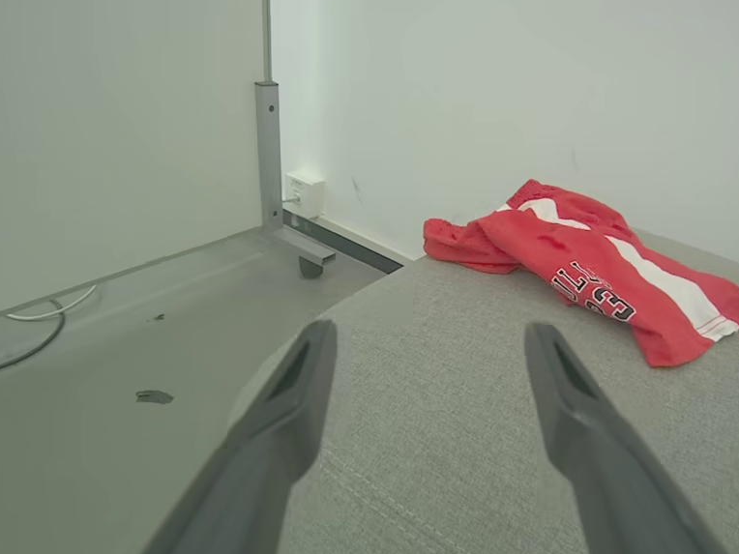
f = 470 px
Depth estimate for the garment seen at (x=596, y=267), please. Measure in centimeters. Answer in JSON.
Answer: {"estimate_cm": 35.6}
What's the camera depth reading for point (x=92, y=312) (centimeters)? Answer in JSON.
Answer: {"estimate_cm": 92.1}
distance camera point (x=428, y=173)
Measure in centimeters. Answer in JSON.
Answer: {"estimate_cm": 94.5}
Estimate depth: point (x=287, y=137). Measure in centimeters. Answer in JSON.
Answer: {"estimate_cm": 117.3}
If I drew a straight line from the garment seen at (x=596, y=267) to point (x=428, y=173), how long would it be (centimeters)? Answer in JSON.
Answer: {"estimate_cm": 62.3}
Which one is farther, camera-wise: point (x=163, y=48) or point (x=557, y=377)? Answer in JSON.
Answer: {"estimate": "point (x=163, y=48)"}
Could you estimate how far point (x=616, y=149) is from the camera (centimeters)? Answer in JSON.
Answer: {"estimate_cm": 70.5}
